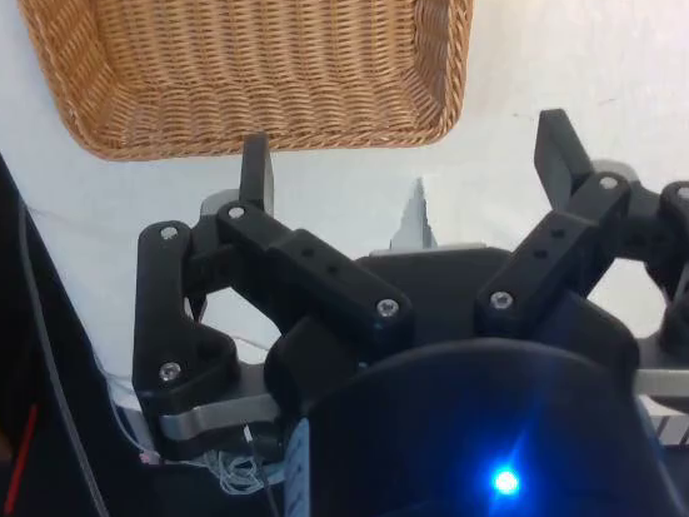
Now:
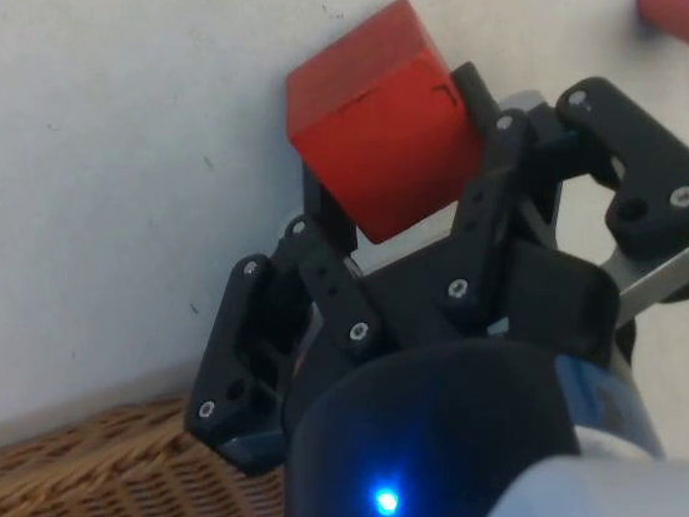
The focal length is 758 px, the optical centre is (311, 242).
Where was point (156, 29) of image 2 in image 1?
out of view
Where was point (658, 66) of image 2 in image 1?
out of view
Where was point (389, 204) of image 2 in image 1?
out of view
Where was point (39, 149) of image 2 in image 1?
out of view
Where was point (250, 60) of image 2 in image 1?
out of view
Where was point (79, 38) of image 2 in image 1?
out of view
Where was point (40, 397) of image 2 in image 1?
out of view
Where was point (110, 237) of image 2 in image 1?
out of view
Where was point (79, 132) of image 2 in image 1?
out of view
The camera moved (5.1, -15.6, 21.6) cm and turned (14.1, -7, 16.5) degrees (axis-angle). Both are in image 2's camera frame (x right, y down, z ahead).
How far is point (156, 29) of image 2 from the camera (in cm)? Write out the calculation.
Match in image 1: out of view, so can't triangulate
Depth by eye ≈ 26.4 cm
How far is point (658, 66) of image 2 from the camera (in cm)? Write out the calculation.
Match in image 1: out of view, so can't triangulate
Depth by eye ≈ 28.5 cm
